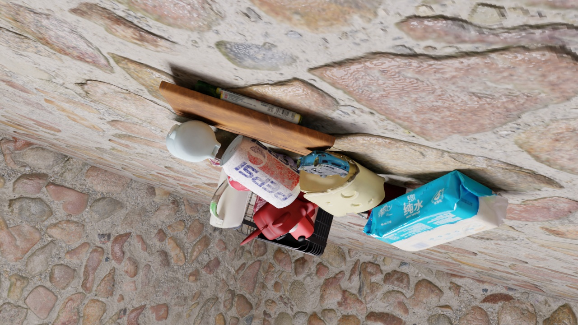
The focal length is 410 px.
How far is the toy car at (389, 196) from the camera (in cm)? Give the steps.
Edge pixels: (367, 214), (406, 188)
Actual size across the view ≈ 9.2 cm
Apparent size = √((406 − 367)² + (214 − 188)²) = 47 px
Depth = focal length × actual size / apparent size = 410 × 9.2 / 47 = 80.3 cm
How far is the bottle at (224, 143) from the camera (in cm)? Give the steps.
Edge pixels: (229, 132), (210, 163)
Actual size across the view ≈ 7.1 cm
Apparent size = √((229 − 210)² + (163 − 132)²) = 36 px
Depth = focal length × actual size / apparent size = 410 × 7.1 / 36 = 80.9 cm
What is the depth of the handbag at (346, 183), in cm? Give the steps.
Edge pixels: (298, 158), (378, 204)
Actual size across the view ≈ 15.9 cm
Apparent size = √((378 − 298)² + (204 − 158)²) = 92 px
Depth = focal length × actual size / apparent size = 410 × 15.9 / 92 = 70.9 cm
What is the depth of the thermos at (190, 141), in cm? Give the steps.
Edge pixels: (165, 143), (220, 144)
Actual size across the view ≈ 9.4 cm
Apparent size = √((220 − 165)² + (144 − 143)²) = 55 px
Depth = focal length × actual size / apparent size = 410 × 9.4 / 55 = 70.1 cm
